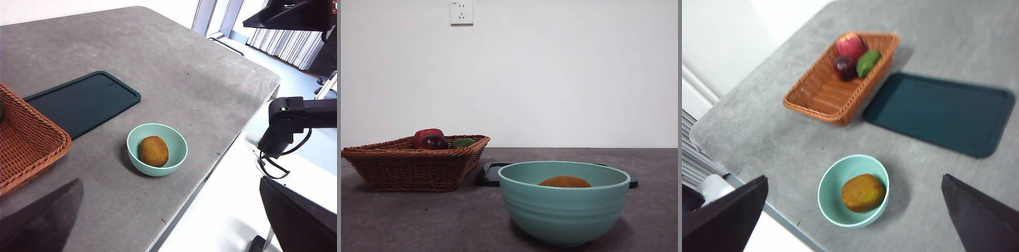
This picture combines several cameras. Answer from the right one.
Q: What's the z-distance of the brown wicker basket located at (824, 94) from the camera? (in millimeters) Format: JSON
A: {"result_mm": 615}
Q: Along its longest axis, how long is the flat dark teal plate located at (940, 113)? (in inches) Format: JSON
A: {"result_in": 10.5}
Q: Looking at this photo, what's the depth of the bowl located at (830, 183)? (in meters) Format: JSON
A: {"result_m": 0.408}
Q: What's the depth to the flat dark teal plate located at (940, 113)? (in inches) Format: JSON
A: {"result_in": 18.5}
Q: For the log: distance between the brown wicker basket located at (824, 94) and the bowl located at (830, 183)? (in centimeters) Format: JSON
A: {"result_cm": 27.7}
